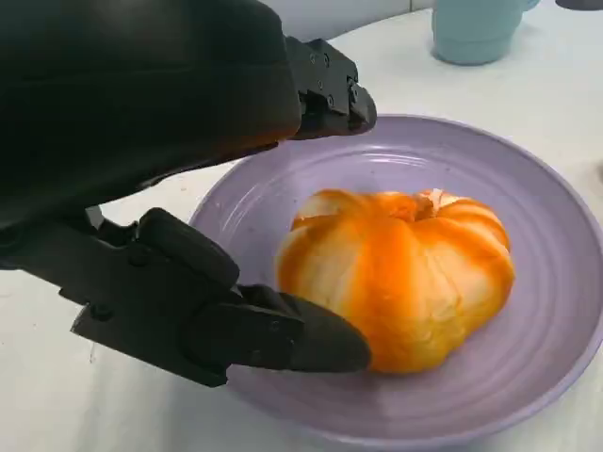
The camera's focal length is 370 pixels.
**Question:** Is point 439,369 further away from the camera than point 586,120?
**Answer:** nope

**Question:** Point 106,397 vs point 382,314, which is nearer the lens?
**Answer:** point 382,314

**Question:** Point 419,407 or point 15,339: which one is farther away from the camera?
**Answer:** point 15,339

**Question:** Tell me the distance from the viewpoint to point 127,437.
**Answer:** about 166 mm

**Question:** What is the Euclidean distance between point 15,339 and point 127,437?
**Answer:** about 102 mm

